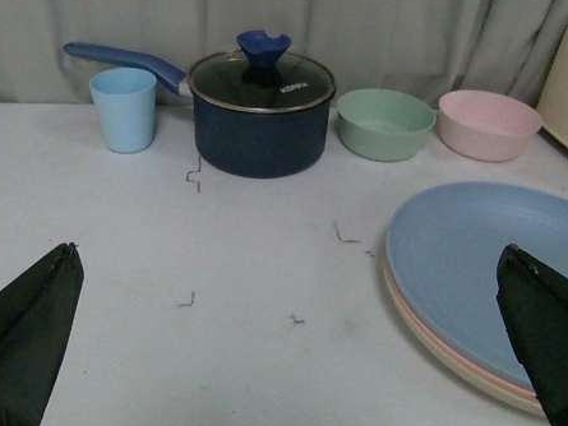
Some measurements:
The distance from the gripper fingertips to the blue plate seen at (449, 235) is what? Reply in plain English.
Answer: My estimate: 16.7 in.
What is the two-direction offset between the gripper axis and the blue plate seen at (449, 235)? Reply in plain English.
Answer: Move 7.7 in to the right and 9.6 in down.
